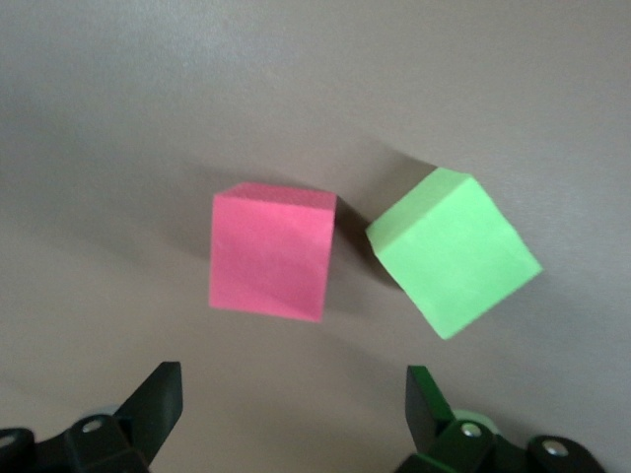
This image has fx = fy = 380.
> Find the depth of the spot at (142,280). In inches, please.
About 10.4 in from the camera.
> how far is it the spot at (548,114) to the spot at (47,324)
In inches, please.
It comes to 14.3 in.
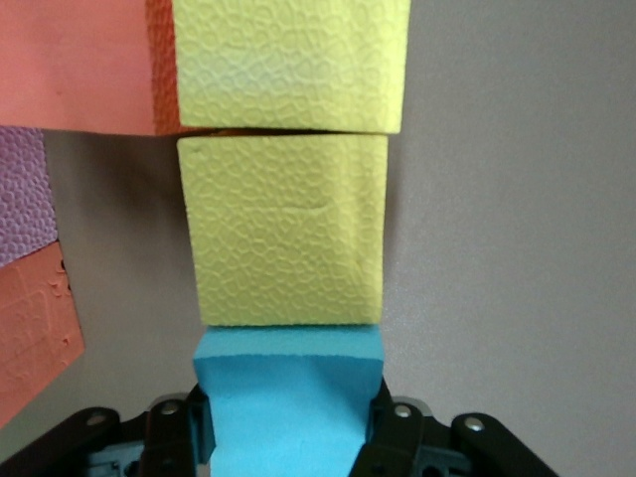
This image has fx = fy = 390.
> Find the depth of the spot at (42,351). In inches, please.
About 6.8 in from the camera.
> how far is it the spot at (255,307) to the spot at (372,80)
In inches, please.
It comes to 3.0 in.
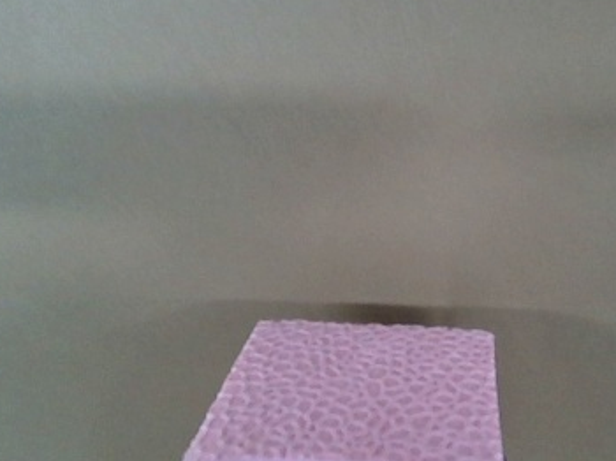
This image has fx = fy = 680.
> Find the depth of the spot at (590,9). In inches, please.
About 6.3 in from the camera.
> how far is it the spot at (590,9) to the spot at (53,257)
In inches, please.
It comes to 6.5 in.
